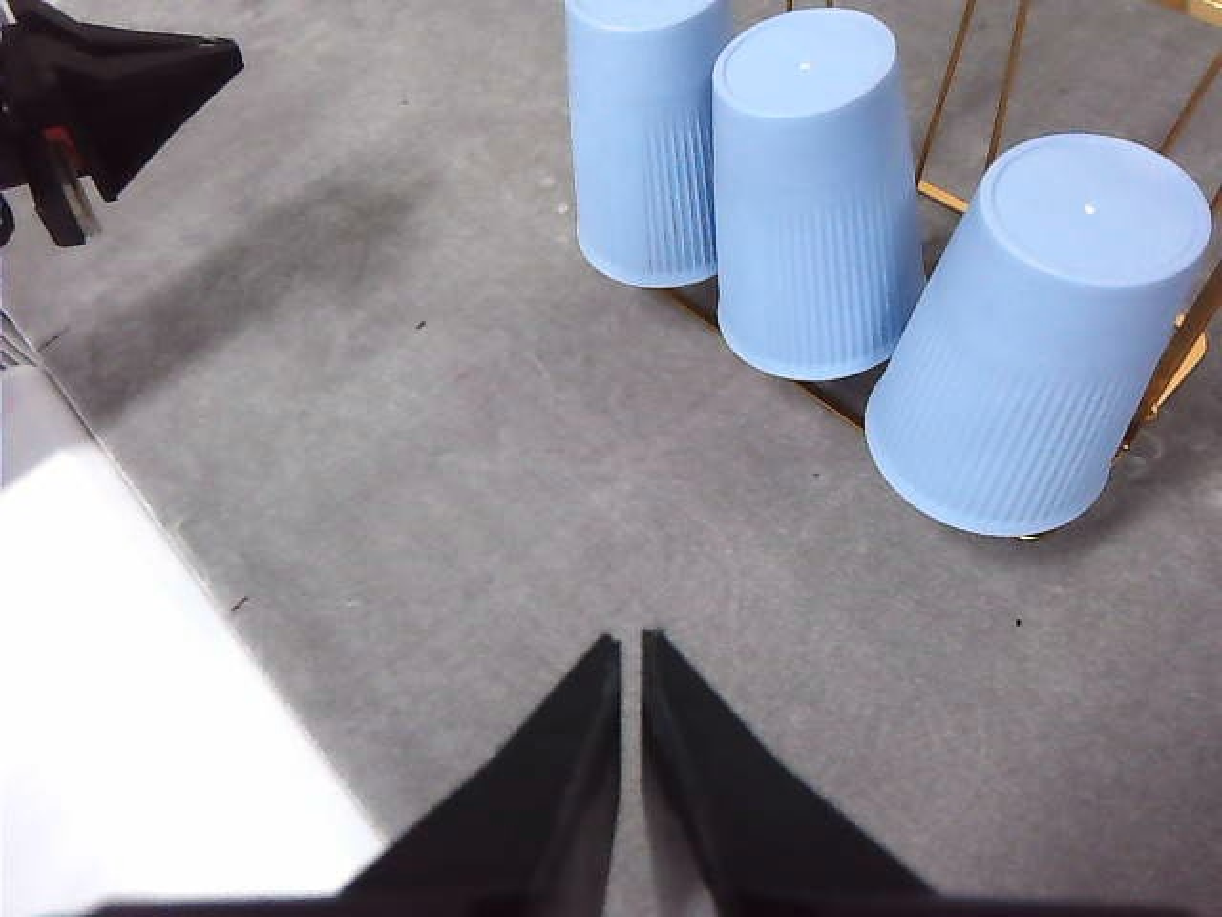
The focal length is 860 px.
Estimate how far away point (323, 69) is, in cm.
56.0
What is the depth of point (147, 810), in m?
0.331
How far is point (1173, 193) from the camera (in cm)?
21.6
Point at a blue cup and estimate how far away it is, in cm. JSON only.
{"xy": [1003, 402], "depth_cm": 24.0}
